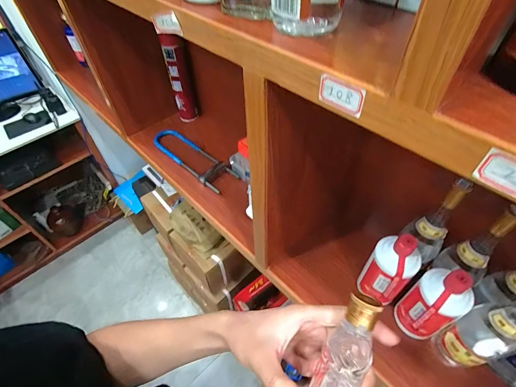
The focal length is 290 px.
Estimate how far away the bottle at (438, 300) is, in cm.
49.5
